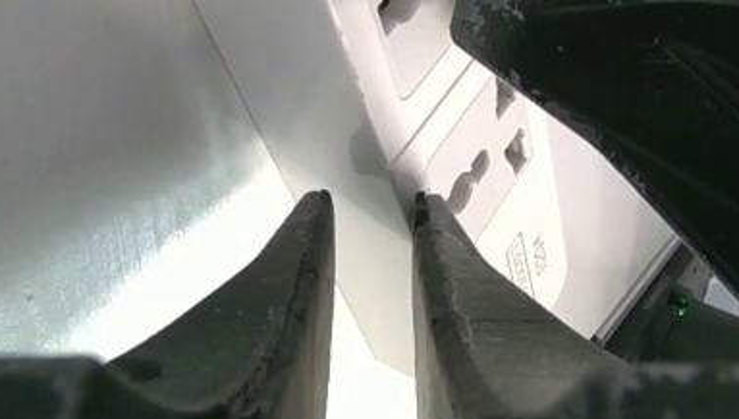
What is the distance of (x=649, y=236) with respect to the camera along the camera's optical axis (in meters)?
0.43

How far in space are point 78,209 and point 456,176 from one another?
0.223 ft

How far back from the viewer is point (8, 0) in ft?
0.35

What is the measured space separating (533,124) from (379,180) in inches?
1.95

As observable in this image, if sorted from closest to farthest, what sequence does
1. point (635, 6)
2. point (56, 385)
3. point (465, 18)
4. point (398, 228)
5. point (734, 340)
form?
point (56, 385)
point (635, 6)
point (465, 18)
point (398, 228)
point (734, 340)

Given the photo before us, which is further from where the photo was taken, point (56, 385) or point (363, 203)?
point (363, 203)

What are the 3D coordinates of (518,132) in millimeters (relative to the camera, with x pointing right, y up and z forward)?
(30, 16, 169)

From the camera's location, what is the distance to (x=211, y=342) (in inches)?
3.29

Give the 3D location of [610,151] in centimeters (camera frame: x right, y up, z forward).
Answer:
(3.5, 0.9, 12.1)

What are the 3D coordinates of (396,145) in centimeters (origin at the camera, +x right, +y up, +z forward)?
(0.4, 1.1, 13.4)

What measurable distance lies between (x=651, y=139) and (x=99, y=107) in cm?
8.1

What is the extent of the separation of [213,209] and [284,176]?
0.01 meters

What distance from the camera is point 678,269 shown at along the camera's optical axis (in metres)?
0.46

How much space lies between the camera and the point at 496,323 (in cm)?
8.9

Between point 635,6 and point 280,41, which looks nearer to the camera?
point 635,6

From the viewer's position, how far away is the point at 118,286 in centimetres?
14.3

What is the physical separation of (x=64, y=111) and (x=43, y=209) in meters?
0.01

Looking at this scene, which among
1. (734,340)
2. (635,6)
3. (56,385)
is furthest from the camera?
(734,340)

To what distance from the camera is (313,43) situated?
119mm

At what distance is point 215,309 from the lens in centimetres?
9.4

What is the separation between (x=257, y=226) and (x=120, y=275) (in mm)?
33

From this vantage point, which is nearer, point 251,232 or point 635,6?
point 635,6

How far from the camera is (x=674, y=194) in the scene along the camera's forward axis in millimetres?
116
